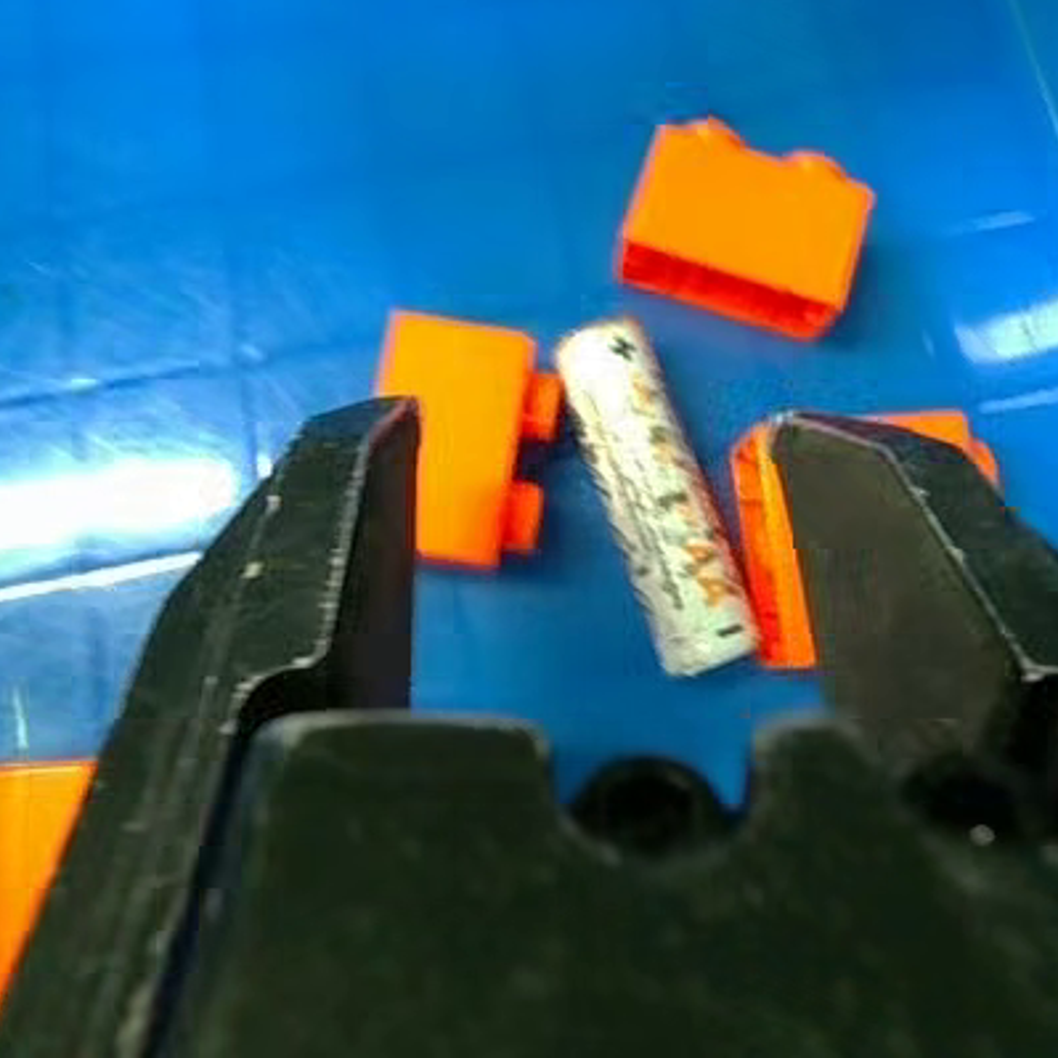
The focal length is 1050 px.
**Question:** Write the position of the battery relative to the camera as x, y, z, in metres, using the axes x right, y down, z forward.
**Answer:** (0.017, 0.013, 0.131)

